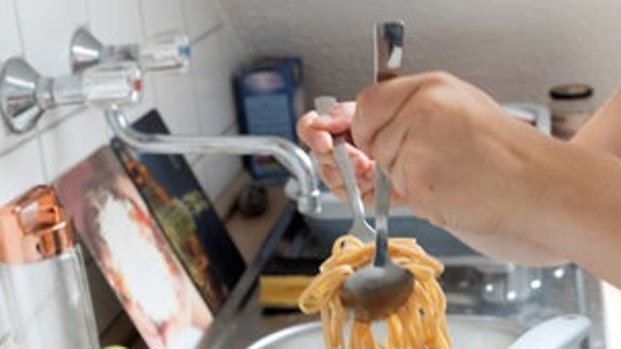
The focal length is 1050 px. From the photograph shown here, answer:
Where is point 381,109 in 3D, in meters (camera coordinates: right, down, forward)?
(0.05, -0.05, 0.79)

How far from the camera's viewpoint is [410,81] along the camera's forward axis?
0.78m

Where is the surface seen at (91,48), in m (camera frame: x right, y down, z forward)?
(-0.27, -0.16, 1.30)

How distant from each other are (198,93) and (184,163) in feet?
0.71

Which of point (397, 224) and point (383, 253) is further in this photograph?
point (397, 224)

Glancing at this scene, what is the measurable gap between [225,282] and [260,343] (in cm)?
23

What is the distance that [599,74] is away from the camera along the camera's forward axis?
6.17ft

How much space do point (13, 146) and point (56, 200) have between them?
97 millimetres

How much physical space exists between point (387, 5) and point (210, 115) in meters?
0.36

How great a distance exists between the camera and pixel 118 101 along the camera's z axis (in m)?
1.20

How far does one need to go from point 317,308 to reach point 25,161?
1.34ft

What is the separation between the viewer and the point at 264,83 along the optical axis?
1.83 meters

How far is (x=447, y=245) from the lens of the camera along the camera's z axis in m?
1.50

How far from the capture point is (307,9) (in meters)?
1.85

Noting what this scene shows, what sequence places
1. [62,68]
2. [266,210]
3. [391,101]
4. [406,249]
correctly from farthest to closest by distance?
[266,210] → [62,68] → [406,249] → [391,101]

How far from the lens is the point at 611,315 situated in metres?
1.36

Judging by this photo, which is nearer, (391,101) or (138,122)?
(391,101)

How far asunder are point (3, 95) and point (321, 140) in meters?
0.37

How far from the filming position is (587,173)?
0.69m

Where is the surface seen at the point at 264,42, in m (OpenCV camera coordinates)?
(-0.09, -0.25, 1.94)

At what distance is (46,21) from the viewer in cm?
122

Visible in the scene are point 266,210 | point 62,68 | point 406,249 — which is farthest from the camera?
point 266,210
